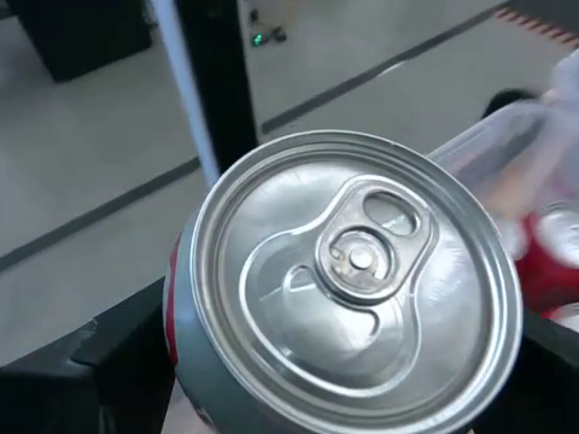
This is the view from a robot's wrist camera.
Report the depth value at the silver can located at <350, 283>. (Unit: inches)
The silver can located at <350, 283> sits about 2.8in away.
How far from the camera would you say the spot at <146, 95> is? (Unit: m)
About 2.042m from the camera.
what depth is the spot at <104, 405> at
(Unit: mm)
59mm from the camera.
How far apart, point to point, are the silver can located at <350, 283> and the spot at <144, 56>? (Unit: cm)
That's roughly 258.5cm.
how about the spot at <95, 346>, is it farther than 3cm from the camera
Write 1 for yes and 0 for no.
1
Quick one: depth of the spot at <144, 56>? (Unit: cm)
229.8cm, roughly.
